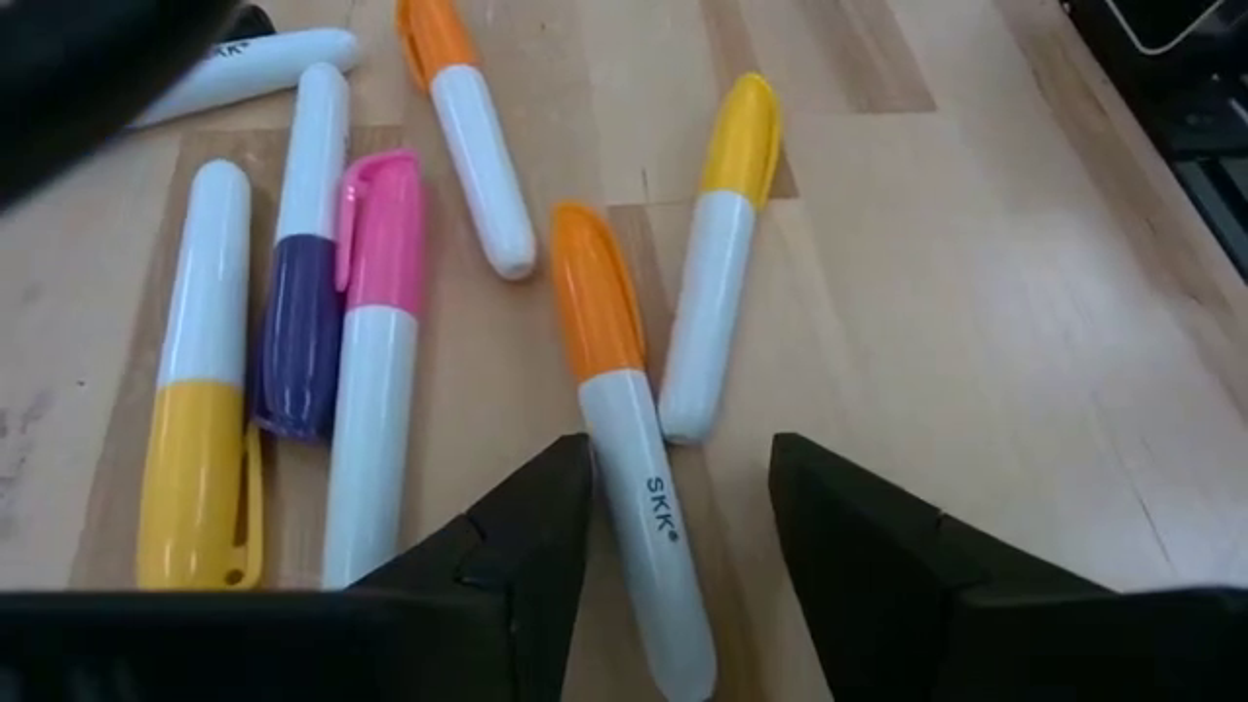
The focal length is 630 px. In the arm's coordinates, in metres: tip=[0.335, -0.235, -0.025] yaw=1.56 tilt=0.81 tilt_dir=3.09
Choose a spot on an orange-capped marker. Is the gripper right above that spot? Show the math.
Orange-capped marker: pixel (623, 429)
Where the gripper would land: (686, 467)
Error right in the picture ≈ -0.011 m
Error up in the picture ≈ 0.002 m
Picture right, in the arm's axes = (cos(yaw), sin(yaw)) = (cos(1.56), sin(1.56)) = (0.011, 1.000)
Picture up, in the arm's axes = (-sin(yaw), cos(yaw)) = (-1.000, 0.011)
Move = error right · picture right + error up · picture up = -0.011 · (0.011, 1.000) + 0.002 · (-1.000, 0.011) = (-0.002, -0.011) m
Target = tip + move = (0.335, -0.235) + (-0.002, -0.011) = (0.333, -0.246) m
Length of the move = √((-0.002)² + (-0.011)²) = 0.011 m
Lined up (within 0.02 m)? 0.011 < 0.02, so yes
